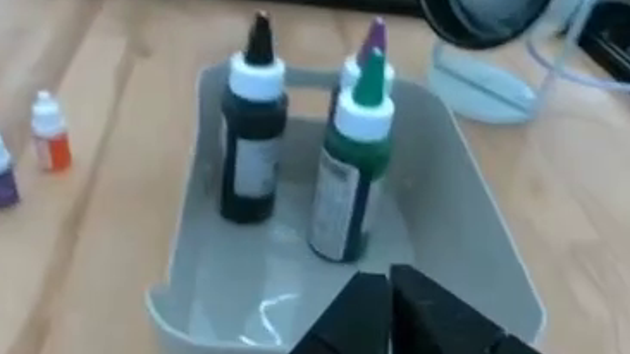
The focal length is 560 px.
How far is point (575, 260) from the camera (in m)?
0.353
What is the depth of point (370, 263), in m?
0.316
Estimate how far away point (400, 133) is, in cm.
33.2
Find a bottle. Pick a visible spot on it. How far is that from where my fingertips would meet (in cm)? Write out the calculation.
Where the fingertips would meet: at (387, 284), depth ≈ 10.9 cm
Bottle: at (255, 100), depth ≈ 27.7 cm
Forward = object depth − fingertip depth = 27.7 − 10.9 = 16.8 cm
Right of the fingertips ≈ -4.9 cm
Down from the fingertips ≈ -6.3 cm
Total distance = √(forward² + right² + down²) = √(16.8² + (-4.9)² + (-6.3)²) = 18.6 cm
